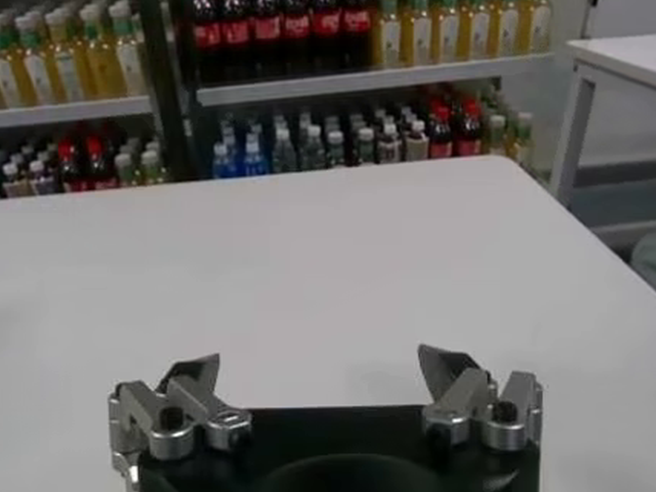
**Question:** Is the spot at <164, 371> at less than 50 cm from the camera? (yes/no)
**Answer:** Yes

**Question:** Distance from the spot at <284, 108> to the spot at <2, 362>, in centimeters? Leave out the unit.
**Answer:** 123.7

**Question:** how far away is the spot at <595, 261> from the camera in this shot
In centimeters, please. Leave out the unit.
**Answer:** 43.0

